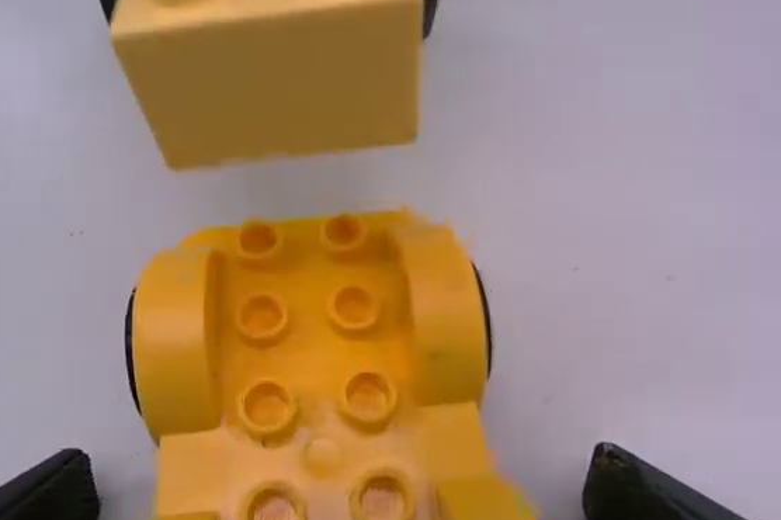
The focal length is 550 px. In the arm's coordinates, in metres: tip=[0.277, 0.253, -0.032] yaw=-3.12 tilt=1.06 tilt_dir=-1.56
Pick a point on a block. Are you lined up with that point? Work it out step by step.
Block: pixel (266, 44)
Spot straight below the gripper: (338, 478)
Gap right in the picture ≈ -0.008 m
Gap up in the picture ≈ 0.027 m
Picture right, in the arm's axes = (cos(yaw), sin(yaw)) = (cos(-3.12), sin(-3.12)) = (-1.000, -0.022)
Picture up, in the arm's axes = (-sin(yaw), cos(yaw)) = (0.022, -1.000)
Move = gap right · picture right + gap up · picture up = -0.008 · (-1.000, -0.022) + 0.027 · (0.022, -1.000) = (0.009, -0.027) m
Target = tip + move = (0.277, 0.253) + (0.009, -0.027) = (0.286, 0.226) m
Length of the move = √(0.009² + (-0.027)²) = 0.028 m
Lined up (within 0.02 m)? 0.028 ≥ 0.02, so no
